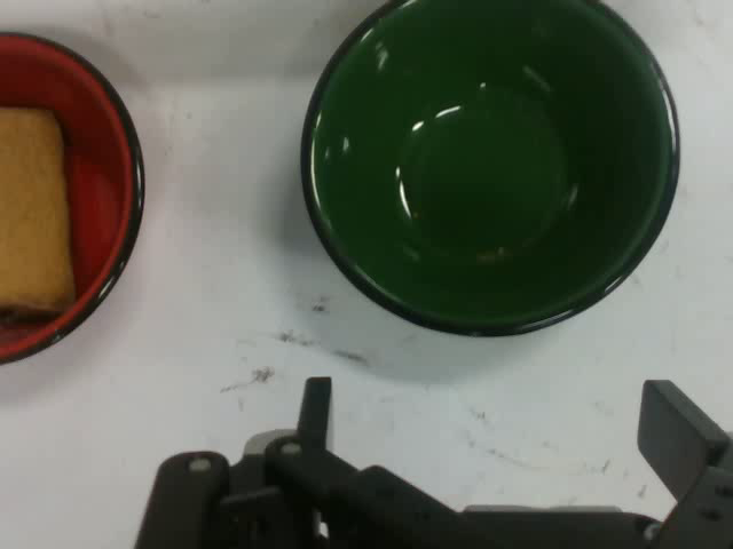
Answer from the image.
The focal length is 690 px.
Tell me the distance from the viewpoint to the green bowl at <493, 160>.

roughly 348 millimetres

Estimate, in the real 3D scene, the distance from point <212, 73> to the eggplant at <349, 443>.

I can't see the eggplant here.

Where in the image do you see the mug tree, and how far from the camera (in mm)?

I don't see the mug tree anywhere in the frame.

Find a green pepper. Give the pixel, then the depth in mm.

This image doesn't seem to have a green pepper in it.

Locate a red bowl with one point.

<107, 206>

